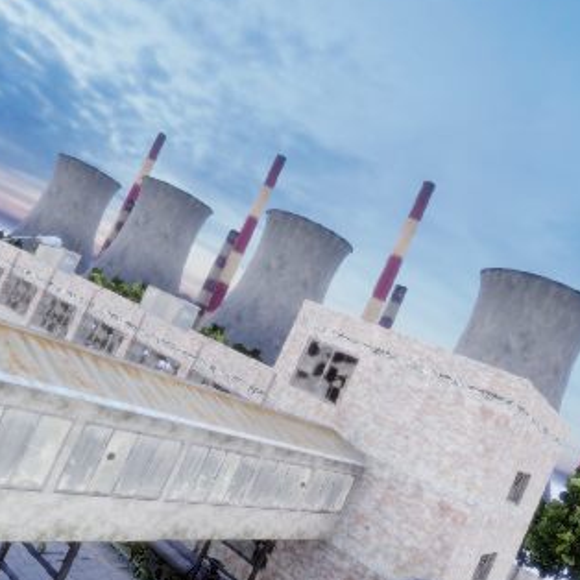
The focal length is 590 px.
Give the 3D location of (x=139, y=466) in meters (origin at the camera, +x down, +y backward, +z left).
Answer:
(5.46, -17.59, 4.60)

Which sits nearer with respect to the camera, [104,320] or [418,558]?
[418,558]

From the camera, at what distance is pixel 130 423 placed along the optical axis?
1217cm

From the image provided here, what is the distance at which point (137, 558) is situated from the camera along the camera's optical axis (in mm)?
22523

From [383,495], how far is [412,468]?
1.47 metres

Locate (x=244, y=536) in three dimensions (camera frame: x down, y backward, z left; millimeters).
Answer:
(7217, -16647, 1322)

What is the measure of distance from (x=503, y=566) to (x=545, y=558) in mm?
17144

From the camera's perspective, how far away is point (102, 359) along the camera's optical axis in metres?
13.0

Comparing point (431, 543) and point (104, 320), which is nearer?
point (431, 543)

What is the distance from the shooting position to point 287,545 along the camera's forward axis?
21874 millimetres

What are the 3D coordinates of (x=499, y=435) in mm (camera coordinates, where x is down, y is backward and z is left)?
(4893, -19447, -6915)

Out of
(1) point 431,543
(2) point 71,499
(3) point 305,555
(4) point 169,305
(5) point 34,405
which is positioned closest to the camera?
(5) point 34,405

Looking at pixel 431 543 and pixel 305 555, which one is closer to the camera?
pixel 431 543

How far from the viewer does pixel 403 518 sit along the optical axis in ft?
65.8

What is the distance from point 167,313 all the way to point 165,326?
21.7 feet

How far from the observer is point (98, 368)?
12.4 meters

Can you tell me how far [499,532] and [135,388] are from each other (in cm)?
1739

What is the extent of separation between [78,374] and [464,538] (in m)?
14.4

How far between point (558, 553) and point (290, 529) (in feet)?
93.8

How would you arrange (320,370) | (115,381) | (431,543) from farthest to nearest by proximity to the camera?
(320,370)
(431,543)
(115,381)

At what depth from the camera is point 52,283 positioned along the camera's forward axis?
116 ft

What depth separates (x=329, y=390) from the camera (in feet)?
93.0

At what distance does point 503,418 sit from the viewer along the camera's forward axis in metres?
19.6
